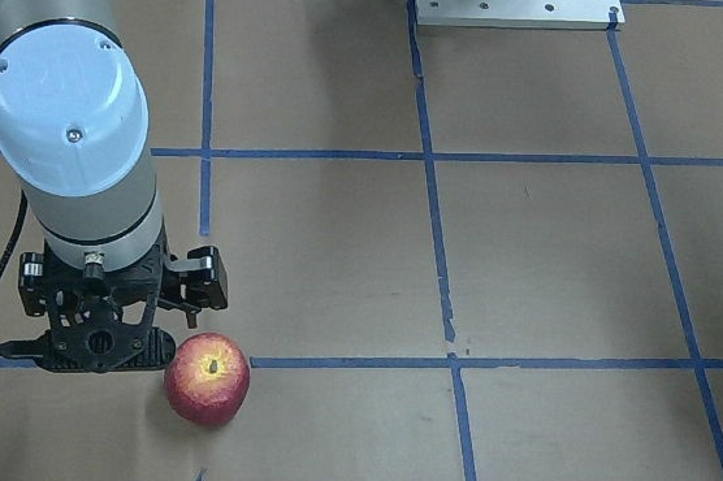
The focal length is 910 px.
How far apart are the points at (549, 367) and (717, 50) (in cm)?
49.0
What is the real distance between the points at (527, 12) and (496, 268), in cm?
35.0
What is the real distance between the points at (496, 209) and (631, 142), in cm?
18.6
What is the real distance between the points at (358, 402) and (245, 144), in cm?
30.8
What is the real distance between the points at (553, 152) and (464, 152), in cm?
9.8
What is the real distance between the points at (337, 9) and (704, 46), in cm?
44.2
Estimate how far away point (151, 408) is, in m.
0.834
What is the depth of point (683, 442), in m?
0.835
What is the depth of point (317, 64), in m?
1.036
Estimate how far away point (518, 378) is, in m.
0.861
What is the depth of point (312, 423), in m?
0.829
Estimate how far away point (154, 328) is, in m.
0.556
